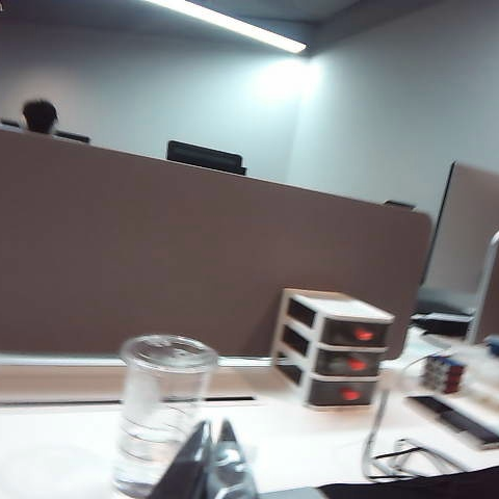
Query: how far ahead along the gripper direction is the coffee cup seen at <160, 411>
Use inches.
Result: 9.6 in
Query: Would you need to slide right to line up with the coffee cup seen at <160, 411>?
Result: no
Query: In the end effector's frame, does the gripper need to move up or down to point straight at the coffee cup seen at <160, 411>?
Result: down
